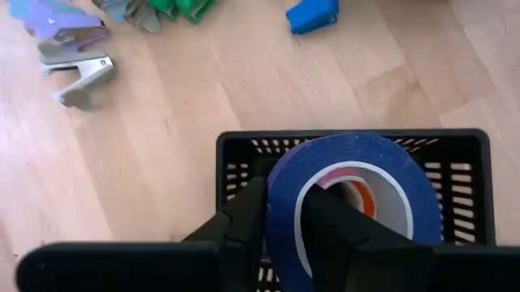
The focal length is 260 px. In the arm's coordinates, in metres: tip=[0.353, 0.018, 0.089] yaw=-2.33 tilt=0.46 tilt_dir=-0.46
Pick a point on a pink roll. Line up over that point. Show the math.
Pink roll: at (333, 180)
Where the gripper would land: (284, 190)
Gap right in the picture ≈ 0.019 m
Gap up in the picture ≈ 0.005 m
Picture right, in the arm's axes = (cos(yaw), sin(yaw)) = (cos(-2.33), sin(-2.33)) = (-0.688, -0.725)
Picture up, in the arm's axes = (-sin(yaw), cos(yaw)) = (0.725, -0.688)
Move = gap right × picture right + gap up × picture up = 0.019 × (-0.688, -0.725) + 0.005 × (0.725, -0.688) = (-0.009, -0.017) m
Goal = tip + move = (0.353, 0.018) + (-0.009, -0.017) = (0.344, 0.001) m
Length of the move = √((-0.009)² + (-0.017)²) = 0.019 m
Lined up before moving (within 0.02 m)? 0.019 < 0.02, so yes
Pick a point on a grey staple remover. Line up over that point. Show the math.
Grey staple remover: at (81, 81)
Where the gripper would land: (284, 190)
Gap right in the picture ≈ -0.169 m
Gap up in the picture ≈ 0.079 m
Picture right, in the arm's axes = (cos(yaw), sin(yaw)) = (cos(-2.33), sin(-2.33)) = (-0.688, -0.725)
Picture up, in the arm's axes = (-sin(yaw), cos(yaw)) = (0.725, -0.688)
Move = gap right × picture right + gap up × picture up = -0.169 × (-0.688, -0.725) + 0.079 × (0.725, -0.688) = (0.174, 0.068) m
Goal = tip + move = (0.353, 0.018) + (0.174, 0.068) = (0.527, 0.086) m
Length of the move = √(0.174² + 0.068²) = 0.187 m
Lined up before moving (within 0.02 m)? 0.187 ≥ 0.02, so no
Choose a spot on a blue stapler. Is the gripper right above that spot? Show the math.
Blue stapler: at (313, 16)
Where the gripper would land: (284, 190)
Gap right in the picture ≈ 0.018 m
Gap up in the picture ≈ 0.122 m
Picture right, in the arm's axes = (cos(yaw), sin(yaw)) = (cos(-2.33), sin(-2.33)) = (-0.688, -0.725)
Picture up, in the arm's axes = (-sin(yaw), cos(yaw)) = (0.725, -0.688)
Move = gap right × picture right + gap up × picture up = 0.018 × (-0.688, -0.725) + 0.122 × (0.725, -0.688) = (0.076, -0.097) m
Goal = tip + move = (0.353, 0.018) + (0.076, -0.097) = (0.429, -0.079) m
Length of the move = √(0.076² + (-0.097)²) = 0.123 m
Lined up (within 0.02 m)? 0.123 ≥ 0.02, so no
